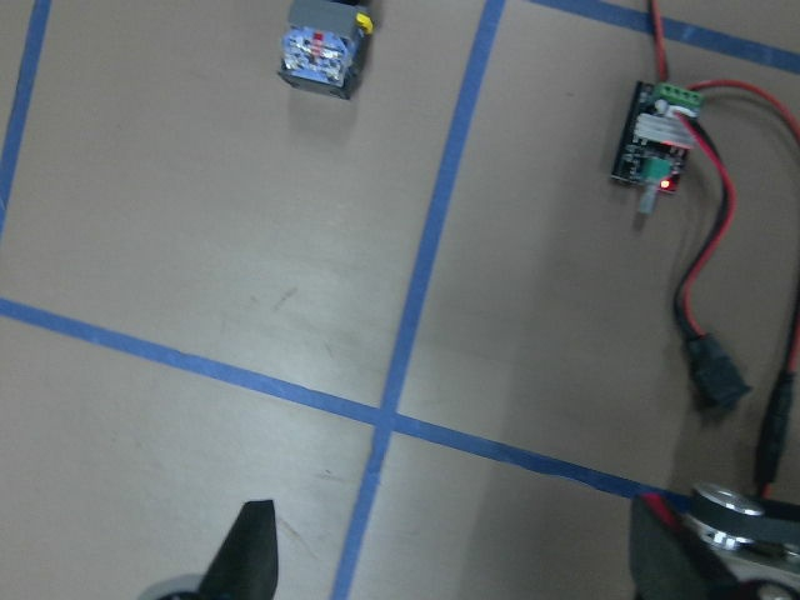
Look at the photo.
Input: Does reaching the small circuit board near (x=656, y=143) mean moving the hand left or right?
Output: right
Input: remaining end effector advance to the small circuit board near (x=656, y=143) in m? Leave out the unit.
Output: 0.153
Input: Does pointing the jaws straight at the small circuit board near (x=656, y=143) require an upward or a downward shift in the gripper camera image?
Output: up
